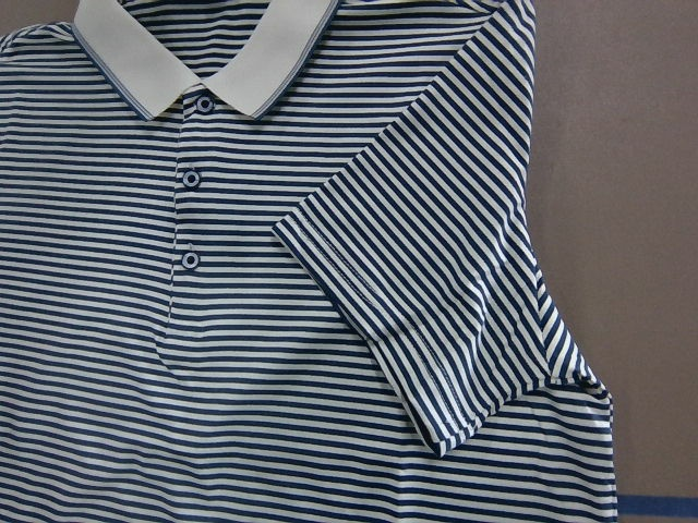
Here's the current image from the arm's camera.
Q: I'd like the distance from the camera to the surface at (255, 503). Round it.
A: About 28 cm.
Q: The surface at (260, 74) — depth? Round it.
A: About 31 cm.
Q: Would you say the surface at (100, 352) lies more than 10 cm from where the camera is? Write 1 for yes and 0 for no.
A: 1
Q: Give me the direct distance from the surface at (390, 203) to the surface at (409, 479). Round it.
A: About 15 cm.
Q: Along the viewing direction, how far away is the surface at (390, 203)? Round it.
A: About 29 cm.
